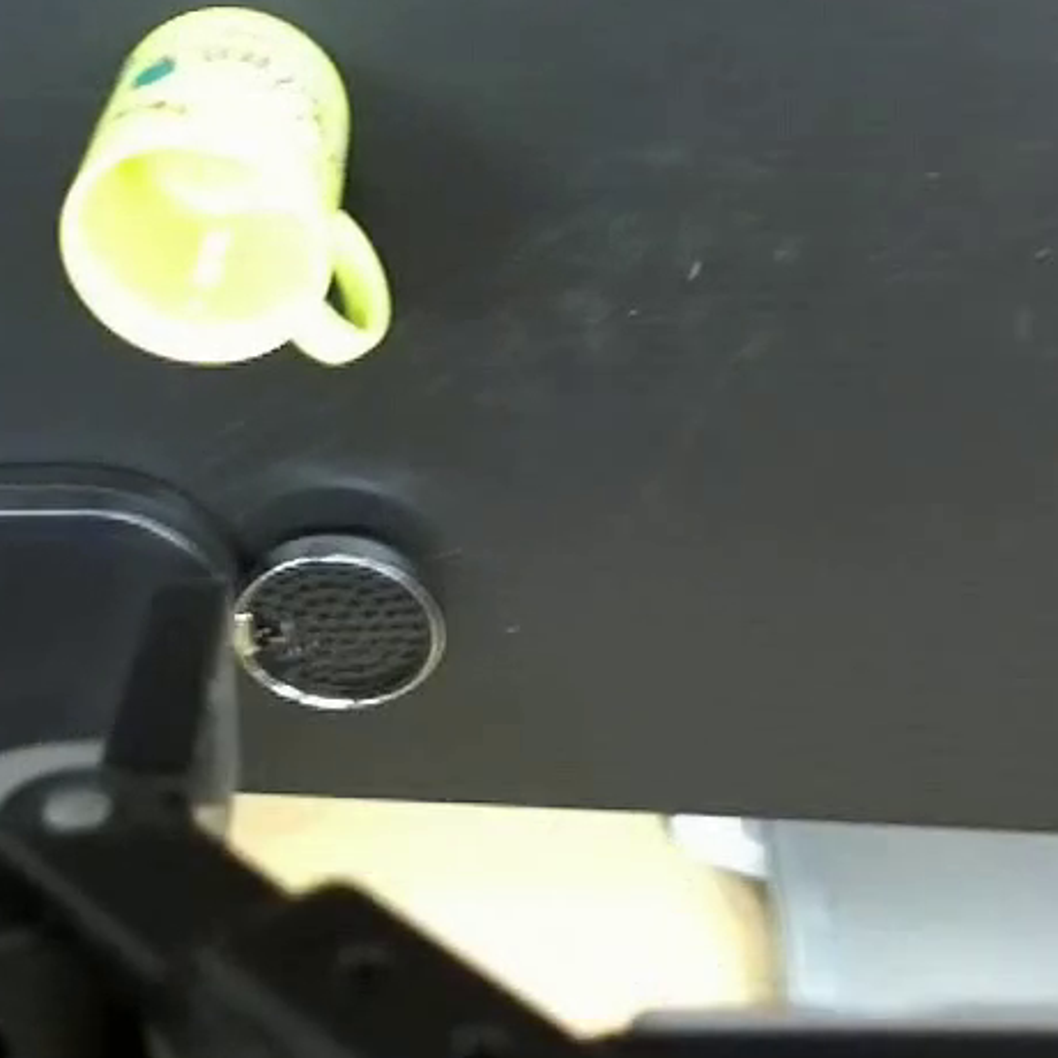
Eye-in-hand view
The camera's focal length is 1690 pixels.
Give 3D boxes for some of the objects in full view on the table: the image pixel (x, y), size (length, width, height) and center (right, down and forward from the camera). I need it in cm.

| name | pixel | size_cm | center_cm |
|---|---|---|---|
| yellow mug | [203, 221] | [12.0, 8.9, 9.9] | [-9.0, -11.6, 56.9] |

